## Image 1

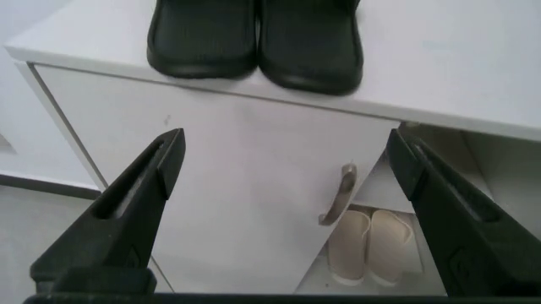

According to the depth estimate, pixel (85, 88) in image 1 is 9.0 in from the camera.
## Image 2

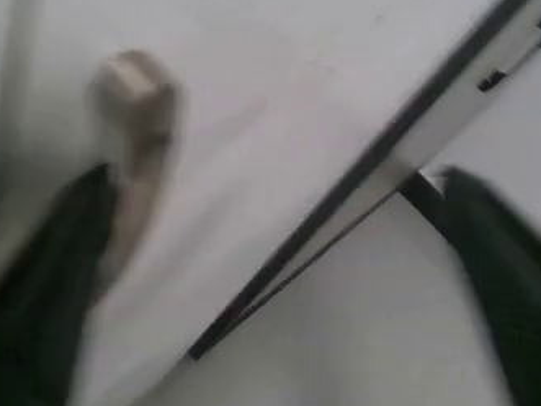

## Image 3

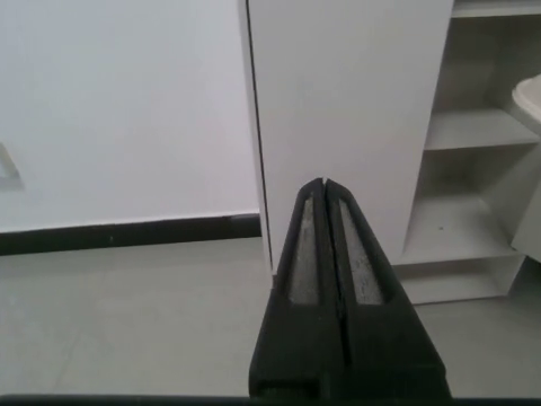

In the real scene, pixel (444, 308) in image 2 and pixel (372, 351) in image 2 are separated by 11.0 in, point to point.
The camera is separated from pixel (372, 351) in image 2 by 43.0 in.
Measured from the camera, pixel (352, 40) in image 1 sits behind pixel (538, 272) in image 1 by 6.0 in.
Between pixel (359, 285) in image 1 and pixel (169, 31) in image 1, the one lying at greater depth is pixel (359, 285) in image 1.
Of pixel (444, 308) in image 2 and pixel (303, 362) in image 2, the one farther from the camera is pixel (444, 308) in image 2.
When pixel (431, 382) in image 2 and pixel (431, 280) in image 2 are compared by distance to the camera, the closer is pixel (431, 382) in image 2.
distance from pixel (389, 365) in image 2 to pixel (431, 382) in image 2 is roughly 4.2 in
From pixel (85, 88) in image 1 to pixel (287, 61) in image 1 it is 6.7 in.
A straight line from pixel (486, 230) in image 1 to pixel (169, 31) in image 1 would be 8.7 in long.
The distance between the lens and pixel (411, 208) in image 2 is 55.9 in.
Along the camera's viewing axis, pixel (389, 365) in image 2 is 43.2 in out.
